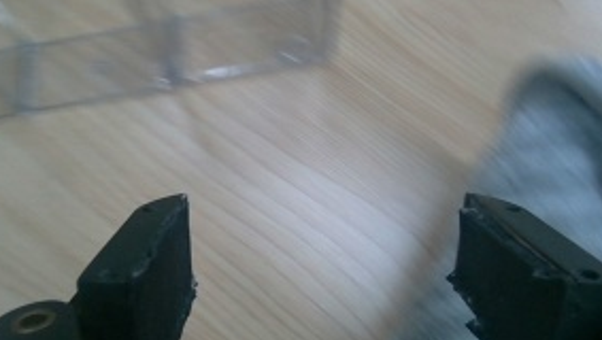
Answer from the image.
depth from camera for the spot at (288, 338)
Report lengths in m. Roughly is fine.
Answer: approximately 0.19 m
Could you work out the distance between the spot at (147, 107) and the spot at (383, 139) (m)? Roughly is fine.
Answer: approximately 0.12 m
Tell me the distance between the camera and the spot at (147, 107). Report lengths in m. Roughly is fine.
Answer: approximately 0.23 m
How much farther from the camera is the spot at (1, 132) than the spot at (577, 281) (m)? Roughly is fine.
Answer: approximately 0.16 m
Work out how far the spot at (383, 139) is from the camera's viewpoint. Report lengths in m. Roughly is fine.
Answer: approximately 0.22 m
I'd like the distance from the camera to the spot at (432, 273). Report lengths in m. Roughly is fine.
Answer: approximately 0.20 m
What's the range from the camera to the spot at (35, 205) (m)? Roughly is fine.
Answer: approximately 0.21 m
